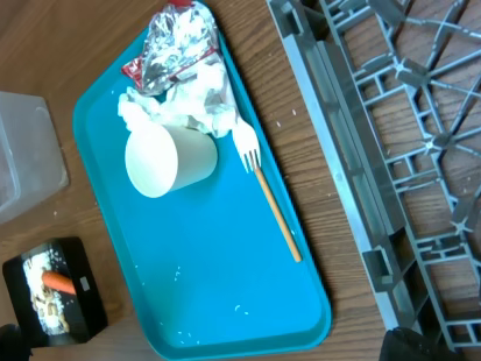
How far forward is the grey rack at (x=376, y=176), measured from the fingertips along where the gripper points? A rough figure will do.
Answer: About 8 in, forward only.
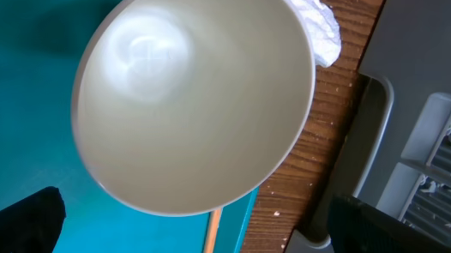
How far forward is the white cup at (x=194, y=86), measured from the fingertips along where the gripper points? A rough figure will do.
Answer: About 2 in, forward only.
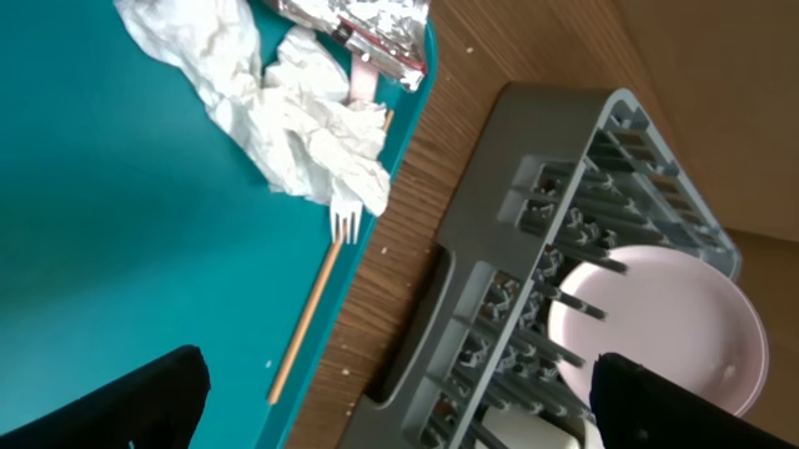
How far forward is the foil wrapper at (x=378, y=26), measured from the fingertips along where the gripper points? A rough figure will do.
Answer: About 8 in, forward only.
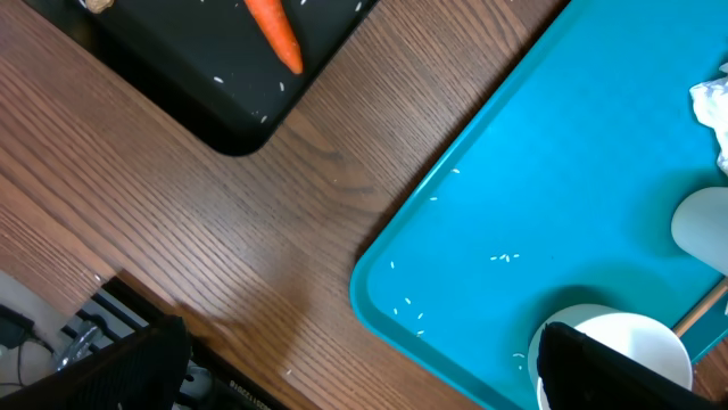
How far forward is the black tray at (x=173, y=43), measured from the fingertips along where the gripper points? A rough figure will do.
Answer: About 8 in, forward only.
